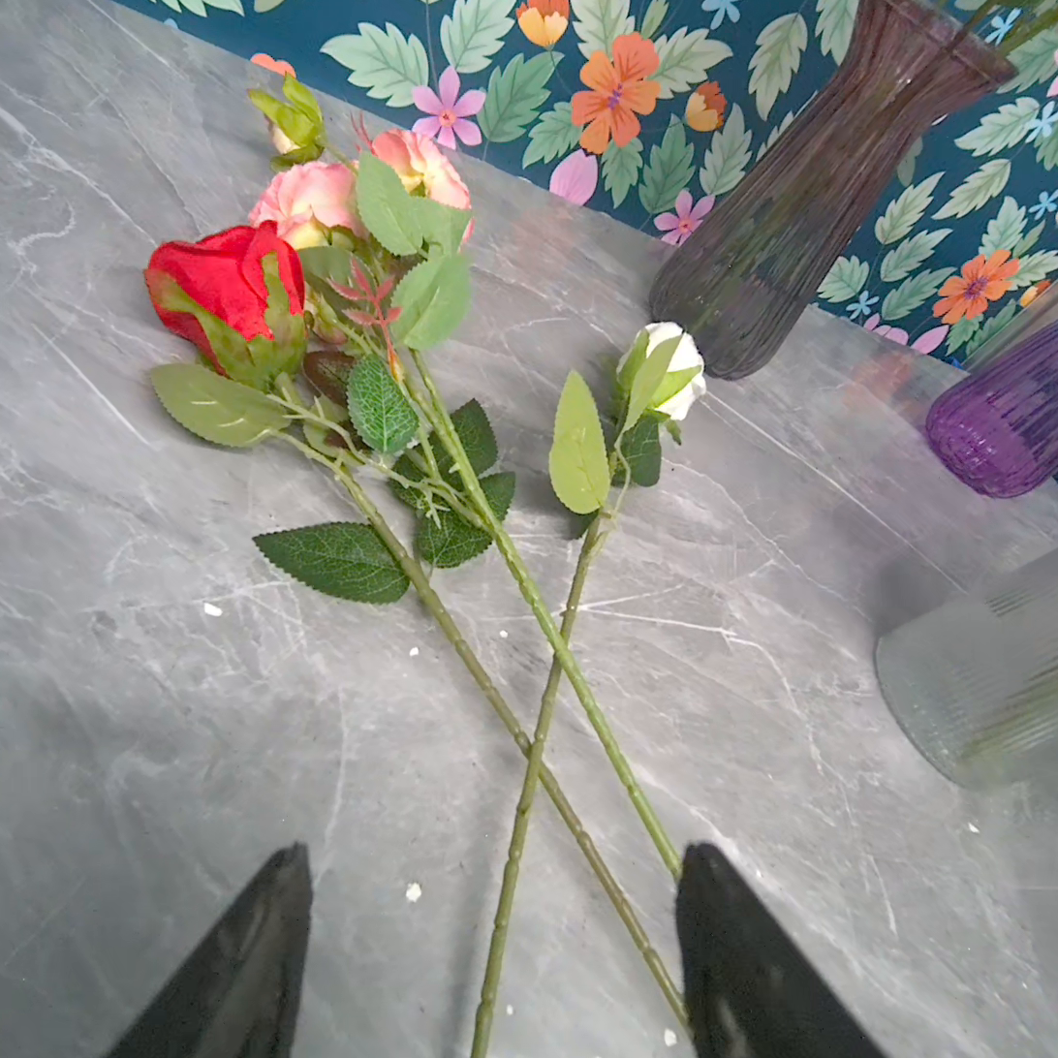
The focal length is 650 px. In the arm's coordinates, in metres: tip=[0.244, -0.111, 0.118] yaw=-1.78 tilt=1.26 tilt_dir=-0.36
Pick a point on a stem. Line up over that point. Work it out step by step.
Stem: pixel (438, 411)
Going straight down, the gripper lands at: (314, 1014)
Gap right in the picture ≈ 0.007 m
Gap up in the picture ≈ 0.184 m
Picture right, in the arm's axes = (cos(yaw), sin(yaw)) = (cos(-1.78), sin(-1.78)) = (-0.208, -0.978)
Picture up, in the arm's axes = (-sin(yaw), cos(yaw)) = (0.978, -0.208)
Move = gap right * picture right + gap up * picture up = 0.007 * (-0.208, -0.978) + 0.184 * (0.978, -0.208) = (0.178, -0.045) m
New position = tip + move = (0.244, -0.111) + (0.178, -0.045) = (0.422, -0.156) m
Length of the move = sqrt(0.178^2 + (-0.045)^2) = 0.184 m
Lined up to begin with (within 0.02 m)? 0.184 >= 0.02, so no
